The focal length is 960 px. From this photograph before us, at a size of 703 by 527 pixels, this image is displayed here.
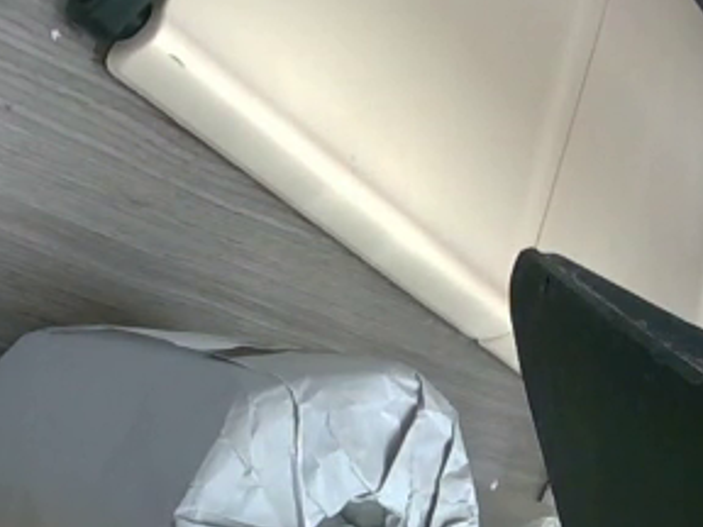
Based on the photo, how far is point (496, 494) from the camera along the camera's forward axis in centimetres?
48.3

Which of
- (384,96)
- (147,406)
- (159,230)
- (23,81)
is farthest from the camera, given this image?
(384,96)

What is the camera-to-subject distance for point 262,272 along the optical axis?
1.189 feet

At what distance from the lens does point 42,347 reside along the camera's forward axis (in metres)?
0.274

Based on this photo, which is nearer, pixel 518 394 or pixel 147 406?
pixel 147 406

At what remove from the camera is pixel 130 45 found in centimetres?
29.1

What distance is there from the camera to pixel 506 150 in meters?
0.432

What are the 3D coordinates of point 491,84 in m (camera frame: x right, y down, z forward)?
(0.061, -0.079, 0.422)

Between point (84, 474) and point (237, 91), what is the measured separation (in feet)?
0.456

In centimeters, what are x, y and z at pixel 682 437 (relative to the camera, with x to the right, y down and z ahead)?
(3.1, 1.6, 9.8)

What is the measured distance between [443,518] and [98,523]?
0.304 ft

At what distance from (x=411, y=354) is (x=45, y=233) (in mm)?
188

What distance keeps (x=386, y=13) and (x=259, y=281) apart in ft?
0.376

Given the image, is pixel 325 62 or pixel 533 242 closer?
pixel 325 62

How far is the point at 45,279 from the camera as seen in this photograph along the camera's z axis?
11.60 inches

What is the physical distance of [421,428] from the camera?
25.5 cm

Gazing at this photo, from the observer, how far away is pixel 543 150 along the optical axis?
0.454m

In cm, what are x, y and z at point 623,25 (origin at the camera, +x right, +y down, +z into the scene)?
(14.3, -12.6, 50.8)

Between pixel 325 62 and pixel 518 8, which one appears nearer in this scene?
pixel 325 62

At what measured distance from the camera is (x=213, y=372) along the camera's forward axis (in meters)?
0.227

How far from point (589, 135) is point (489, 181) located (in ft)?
0.298

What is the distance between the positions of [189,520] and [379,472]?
57 mm

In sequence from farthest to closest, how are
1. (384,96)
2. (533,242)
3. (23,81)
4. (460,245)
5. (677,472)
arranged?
(533,242) → (460,245) → (384,96) → (23,81) → (677,472)
